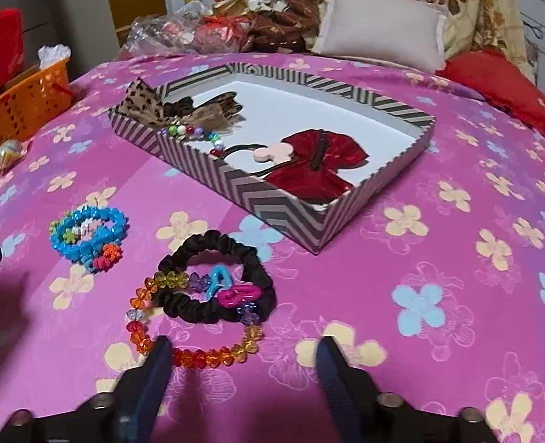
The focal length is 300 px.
From the camera's viewpoint, the farther of the leopard bow @ (147, 103) and the black scrunchie @ (218, 282) is the leopard bow.
The camera sees the striped tray @ (288, 205) at a depth of 17 cm.
Checking the red bow @ (316, 162) against the orange basket @ (13, 112), the one with less depth is the red bow.
The actual distance between the orange basket @ (13, 112) and the leopard bow @ (147, 103) is close to 38 cm.
The range from the camera to pixel (325, 90) is 36 cm.
Judging by eye, pixel (395, 294) is 16 cm from the camera.
Pixel (47, 240) is farther from the camera than pixel (335, 216) by 3 cm.
The camera sees pixel (284, 105) at a depth of 36 cm.
